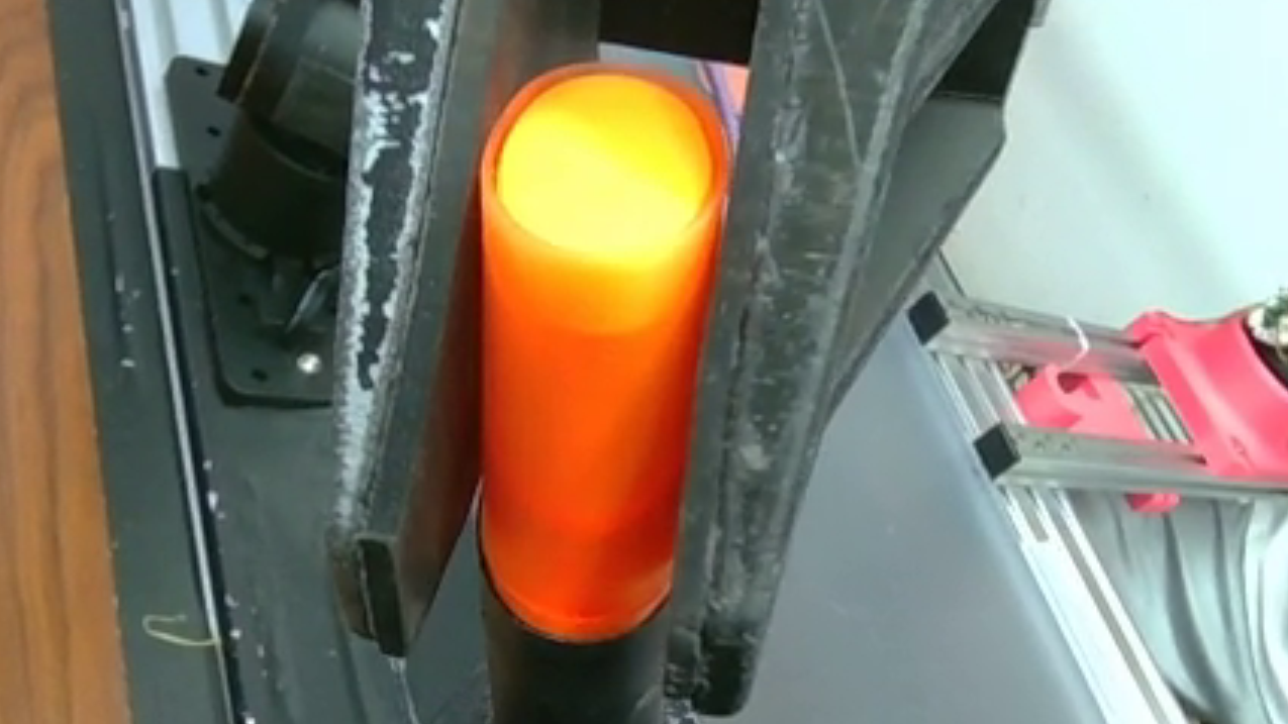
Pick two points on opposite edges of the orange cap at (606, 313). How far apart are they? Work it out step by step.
Actual size ≈ 4.0 cm
Opposite edges: (606, 68), (606, 634)
Size in the image = 634 - 68 = 566 px
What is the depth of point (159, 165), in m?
0.53
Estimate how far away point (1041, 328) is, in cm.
89.4
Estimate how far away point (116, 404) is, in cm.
45.3
